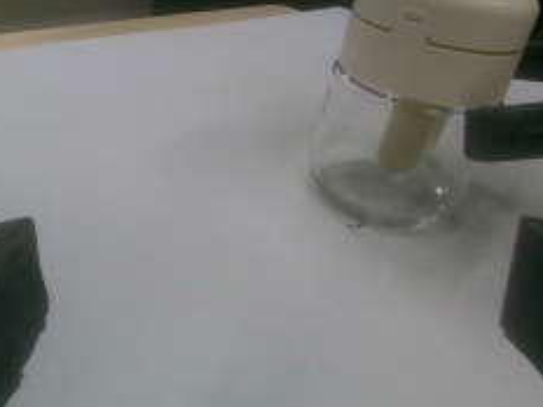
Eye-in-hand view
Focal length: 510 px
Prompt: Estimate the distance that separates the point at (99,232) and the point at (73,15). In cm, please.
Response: 173.6 centimetres

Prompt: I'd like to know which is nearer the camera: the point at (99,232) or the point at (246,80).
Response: the point at (99,232)

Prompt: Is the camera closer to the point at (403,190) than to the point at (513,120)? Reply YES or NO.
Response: NO

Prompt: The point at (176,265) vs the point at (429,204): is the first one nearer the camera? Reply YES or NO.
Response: YES

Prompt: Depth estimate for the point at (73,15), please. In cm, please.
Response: 170.5 centimetres

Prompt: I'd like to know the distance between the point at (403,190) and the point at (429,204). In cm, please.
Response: 1.7 centimetres

